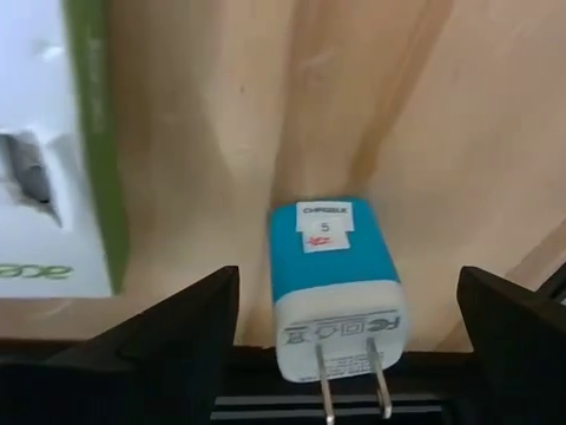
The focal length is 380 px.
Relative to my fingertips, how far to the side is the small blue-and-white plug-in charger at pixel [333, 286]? The TCP must translate sideways to align with the small blue-and-white plug-in charger at pixel [333, 286], by 0.6 cm left.
